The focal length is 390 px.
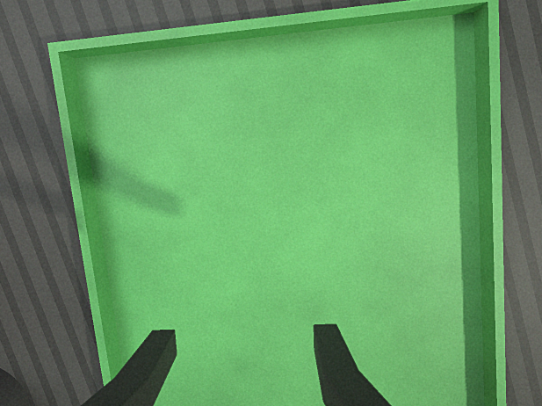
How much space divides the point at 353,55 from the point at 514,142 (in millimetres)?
94

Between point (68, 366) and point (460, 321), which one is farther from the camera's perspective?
point (68, 366)

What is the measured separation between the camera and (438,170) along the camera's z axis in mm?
200

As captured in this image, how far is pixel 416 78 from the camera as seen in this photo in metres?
0.19

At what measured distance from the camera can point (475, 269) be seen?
8.12 inches

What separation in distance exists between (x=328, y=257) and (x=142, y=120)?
0.400ft

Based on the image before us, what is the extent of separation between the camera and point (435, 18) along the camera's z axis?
7.47 inches

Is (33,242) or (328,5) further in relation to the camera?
(33,242)

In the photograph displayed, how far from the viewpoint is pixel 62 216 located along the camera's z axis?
0.22m

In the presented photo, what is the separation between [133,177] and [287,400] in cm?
15.1

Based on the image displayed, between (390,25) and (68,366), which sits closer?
(390,25)

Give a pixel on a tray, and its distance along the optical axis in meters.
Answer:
(296, 201), 0.207 meters

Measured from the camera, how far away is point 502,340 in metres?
0.20

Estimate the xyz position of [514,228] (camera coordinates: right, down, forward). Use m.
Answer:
(0.128, 0.013, 0.205)

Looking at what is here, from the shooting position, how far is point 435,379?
8.51 inches

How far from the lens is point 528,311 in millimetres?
211

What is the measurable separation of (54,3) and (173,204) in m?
0.12

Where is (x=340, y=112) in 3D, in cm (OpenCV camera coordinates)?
(3.5, -4.6, 19.9)
